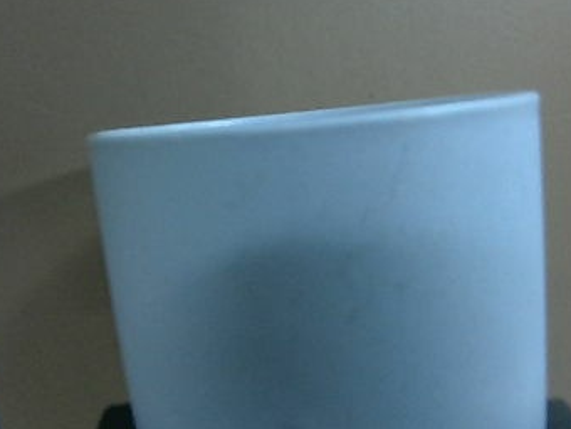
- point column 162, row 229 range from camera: 5 inches.
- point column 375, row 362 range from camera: 5 inches.
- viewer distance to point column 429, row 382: 5 inches.
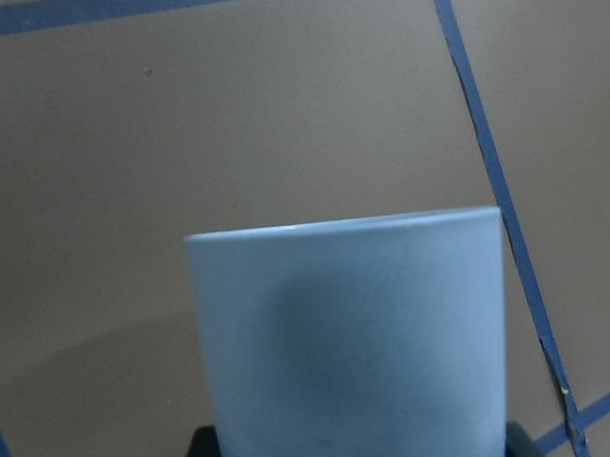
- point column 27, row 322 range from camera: 7 inches.
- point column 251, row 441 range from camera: 5 inches.
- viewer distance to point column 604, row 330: 11 inches.
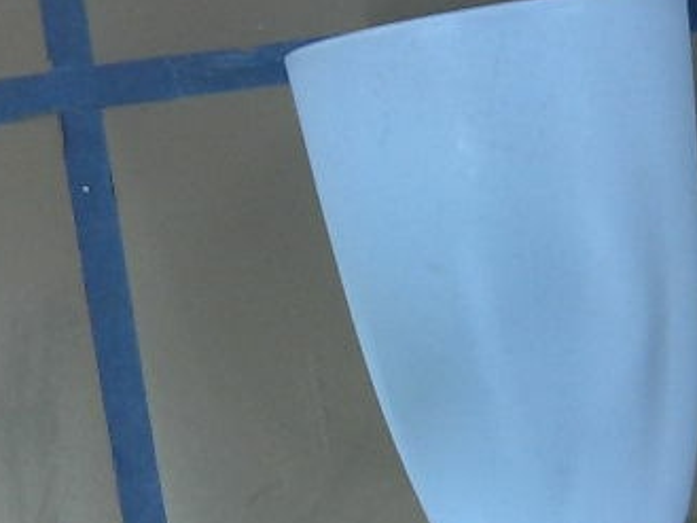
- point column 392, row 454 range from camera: 9 inches.
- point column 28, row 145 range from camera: 9 inches.
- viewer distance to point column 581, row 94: 6 inches.
